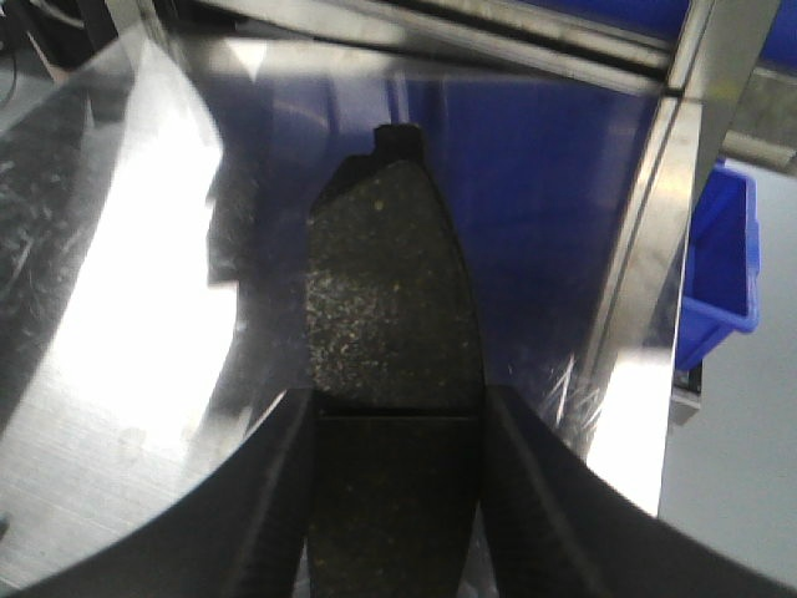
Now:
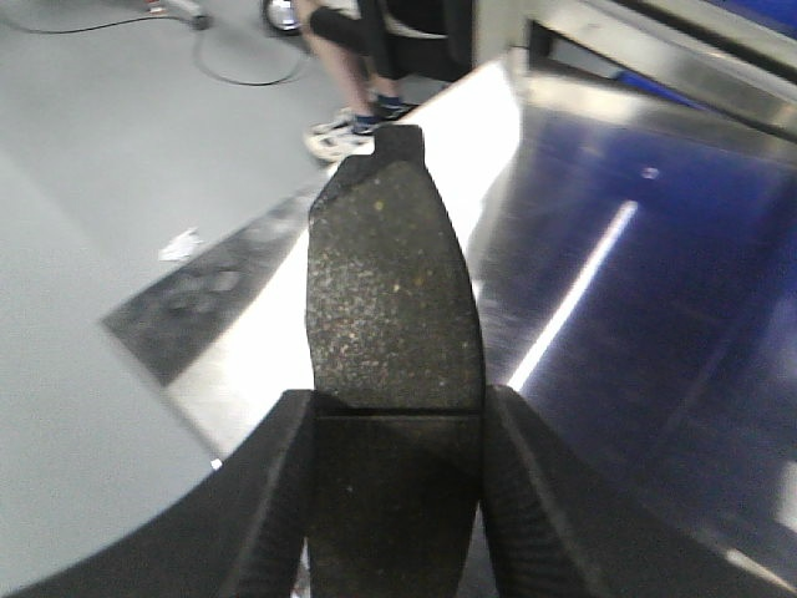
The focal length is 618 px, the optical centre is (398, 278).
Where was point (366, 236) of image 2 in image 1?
moved
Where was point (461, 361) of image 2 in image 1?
moved
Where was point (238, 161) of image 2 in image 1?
out of view
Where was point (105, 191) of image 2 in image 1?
out of view
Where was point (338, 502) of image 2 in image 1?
moved
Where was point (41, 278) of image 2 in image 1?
out of view
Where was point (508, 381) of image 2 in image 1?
[101, 351]
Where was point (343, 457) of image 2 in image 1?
moved
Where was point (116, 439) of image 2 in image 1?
out of view
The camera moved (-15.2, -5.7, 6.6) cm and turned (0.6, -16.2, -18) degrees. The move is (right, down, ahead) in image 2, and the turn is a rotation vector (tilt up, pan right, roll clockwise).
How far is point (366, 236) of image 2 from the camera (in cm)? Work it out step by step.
In image 1: it moved, so can't triangulate
Depth ~ 12.2 cm
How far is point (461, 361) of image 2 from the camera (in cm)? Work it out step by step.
In image 1: it moved, so can't triangulate
Depth ~ 12.2 cm
